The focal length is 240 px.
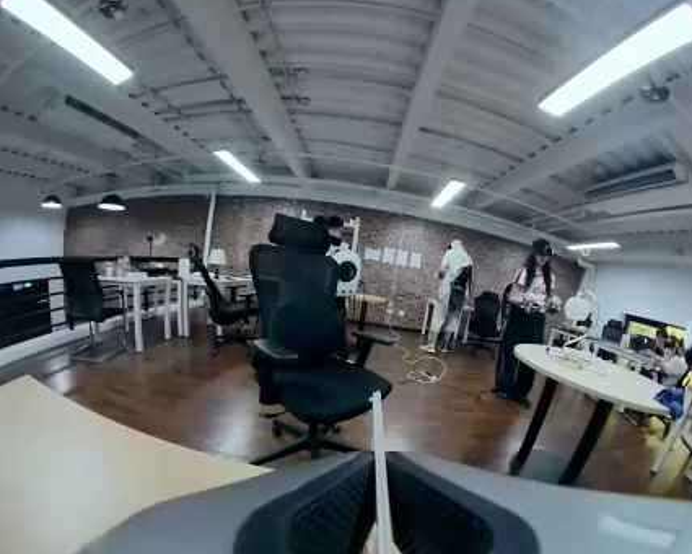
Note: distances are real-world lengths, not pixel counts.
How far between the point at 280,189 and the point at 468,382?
424.9cm

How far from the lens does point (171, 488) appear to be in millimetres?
181

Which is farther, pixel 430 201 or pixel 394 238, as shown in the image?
pixel 394 238

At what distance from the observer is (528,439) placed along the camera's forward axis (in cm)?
102.6

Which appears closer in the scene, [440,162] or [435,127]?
[435,127]

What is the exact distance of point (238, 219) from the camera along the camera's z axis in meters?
4.50

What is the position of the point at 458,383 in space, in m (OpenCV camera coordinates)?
(1.184, 1.099, 2.251)

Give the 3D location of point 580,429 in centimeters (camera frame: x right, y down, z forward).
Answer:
(201.3, 121.6, 129.2)

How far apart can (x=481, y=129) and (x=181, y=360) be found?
387.6 cm

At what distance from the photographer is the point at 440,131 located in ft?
8.54

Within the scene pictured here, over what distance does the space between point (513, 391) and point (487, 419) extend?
60.1cm

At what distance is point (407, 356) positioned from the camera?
119.11 inches

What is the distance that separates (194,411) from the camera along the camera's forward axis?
1350 millimetres

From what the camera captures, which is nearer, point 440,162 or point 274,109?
point 274,109

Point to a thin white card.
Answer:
(375, 465)

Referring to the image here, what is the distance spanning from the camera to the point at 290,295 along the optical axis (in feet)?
3.74

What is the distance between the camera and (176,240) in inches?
173.49

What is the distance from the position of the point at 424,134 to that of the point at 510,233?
2785 millimetres
